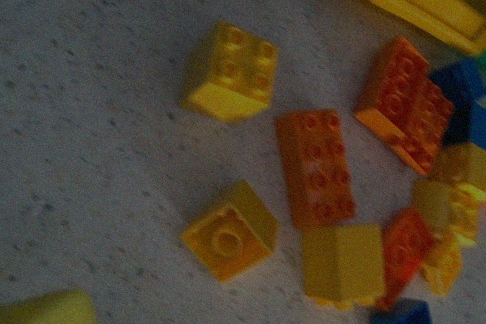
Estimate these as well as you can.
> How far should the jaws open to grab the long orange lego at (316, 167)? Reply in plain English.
Edge to edge, the long orange lego at (316, 167) spans 0.036 meters.
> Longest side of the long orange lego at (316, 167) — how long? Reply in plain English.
The maximum extent of the long orange lego at (316, 167) is roughly 0.063 meters.
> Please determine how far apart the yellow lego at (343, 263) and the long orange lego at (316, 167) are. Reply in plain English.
The distance from the yellow lego at (343, 263) to the long orange lego at (316, 167) is 0.053 meters.
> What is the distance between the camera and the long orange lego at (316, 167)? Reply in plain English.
Relative to the camera, the long orange lego at (316, 167) sits at a depth of 0.223 meters.
